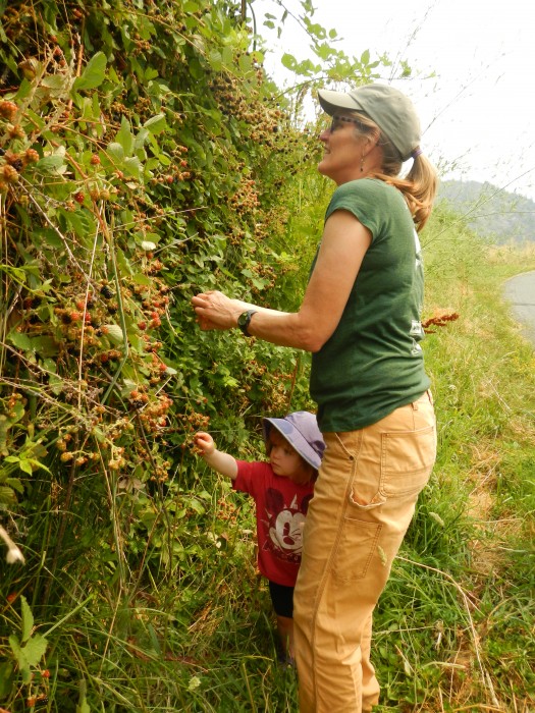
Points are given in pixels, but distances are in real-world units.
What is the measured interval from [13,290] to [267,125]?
1.77m

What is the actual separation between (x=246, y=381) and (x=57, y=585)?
4.92 feet

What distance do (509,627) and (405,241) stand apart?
202 cm

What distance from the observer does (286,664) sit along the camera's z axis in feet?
7.73

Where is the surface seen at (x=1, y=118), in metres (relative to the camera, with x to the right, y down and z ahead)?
(-0.54, -0.48, 1.15)

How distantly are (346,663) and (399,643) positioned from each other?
863mm

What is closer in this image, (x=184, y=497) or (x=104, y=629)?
(x=104, y=629)

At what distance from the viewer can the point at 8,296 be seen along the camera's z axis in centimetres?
132

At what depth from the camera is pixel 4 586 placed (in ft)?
5.22

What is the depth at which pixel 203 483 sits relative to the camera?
2797 millimetres

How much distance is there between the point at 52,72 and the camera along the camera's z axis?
5.08 feet

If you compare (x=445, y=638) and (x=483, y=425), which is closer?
(x=445, y=638)

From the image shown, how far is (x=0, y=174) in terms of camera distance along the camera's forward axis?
1.04 metres

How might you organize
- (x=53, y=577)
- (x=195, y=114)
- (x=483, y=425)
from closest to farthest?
1. (x=53, y=577)
2. (x=195, y=114)
3. (x=483, y=425)

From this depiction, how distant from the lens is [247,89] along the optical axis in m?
2.43

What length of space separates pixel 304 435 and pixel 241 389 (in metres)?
0.76

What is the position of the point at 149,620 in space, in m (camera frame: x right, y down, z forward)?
(-0.42, 0.94, 2.02)

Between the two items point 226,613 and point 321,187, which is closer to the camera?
point 226,613

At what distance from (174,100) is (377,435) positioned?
5.39ft

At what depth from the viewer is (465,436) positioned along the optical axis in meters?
4.24

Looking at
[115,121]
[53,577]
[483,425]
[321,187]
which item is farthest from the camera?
[483,425]

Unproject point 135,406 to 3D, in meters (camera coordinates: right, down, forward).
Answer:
(-0.37, 0.14, 1.57)

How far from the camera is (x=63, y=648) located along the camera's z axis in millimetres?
1690
